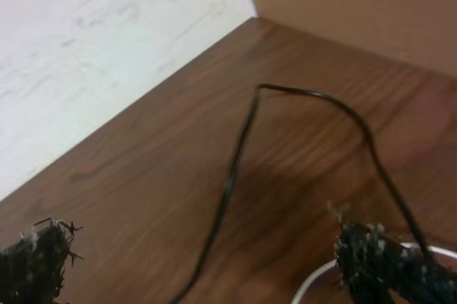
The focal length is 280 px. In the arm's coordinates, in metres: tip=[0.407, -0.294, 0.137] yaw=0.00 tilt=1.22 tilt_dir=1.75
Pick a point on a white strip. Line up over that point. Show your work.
White strip: pixel (443, 252)
Spot straight below the gripper: below the picture
Offset right in the picture ≈ 0.113 m
Offset up in the picture ≈ 0.036 m
Picture right, in the arm's axes = (cos(yaw), sin(yaw)) = (cos(0.00), sin(0.00)) = (1.000, 0.000)
Picture up, in the arm's axes = (-sin(yaw), cos(yaw)) = (0.000, 1.000)
Move = offset right × picture right + offset up × picture up = 0.113 × (1.000, 0.000) + 0.036 × (0.000, 1.000) = (0.113, 0.036) m
New position = tip + move = (0.407, -0.294) + (0.113, 0.036) = (0.520, -0.258) m
Distance to move = √(0.113² + 0.036²) = 0.119 m
Lined up to begin with (within 0.02 m)? 0.119 ≥ 0.02, so no
